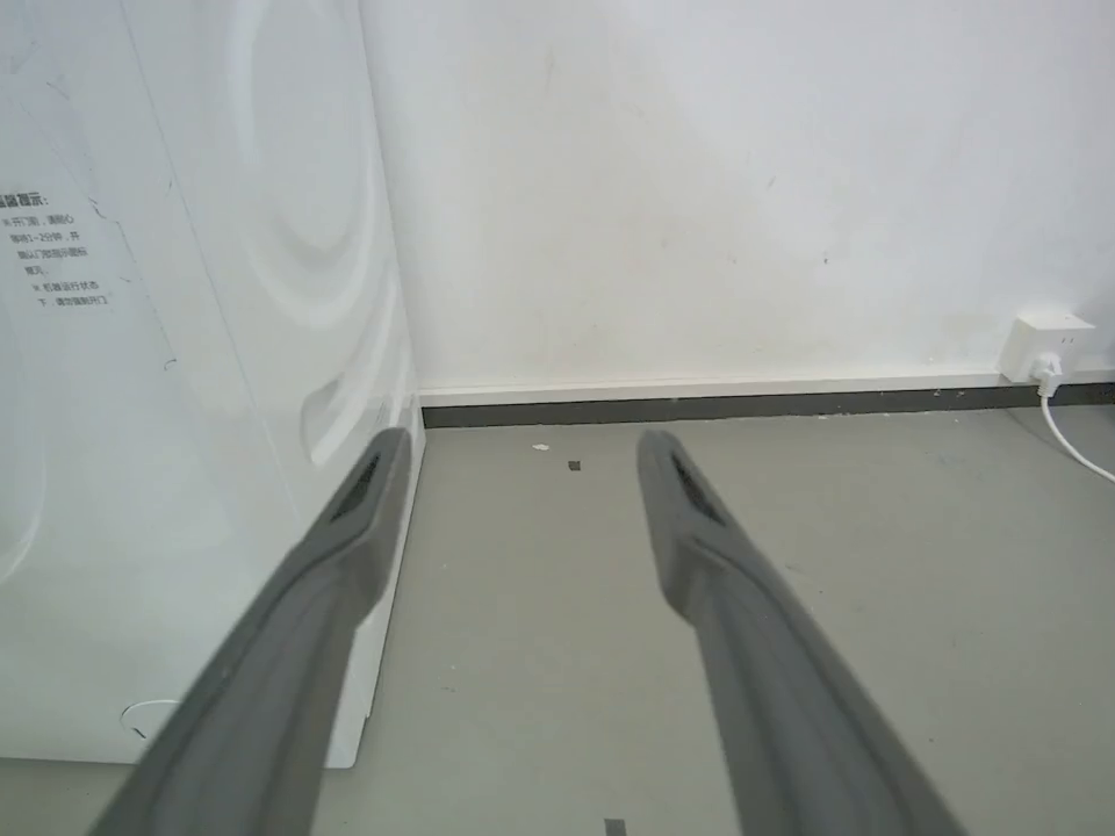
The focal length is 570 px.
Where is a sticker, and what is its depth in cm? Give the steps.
Position in the image: (48, 245)
Opposite edges: (26, 191), (76, 311)
Size in the image = √((76 - 26)² + (311 - 191)²) = 130 px
Real size ≈ 4.7 cm
Distance from the camera = focal length × real size / size in the image = 570 × 4.7 / 130 = 20.6 cm
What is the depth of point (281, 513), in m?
0.35
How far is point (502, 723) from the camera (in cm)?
52.9
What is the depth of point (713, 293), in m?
0.77
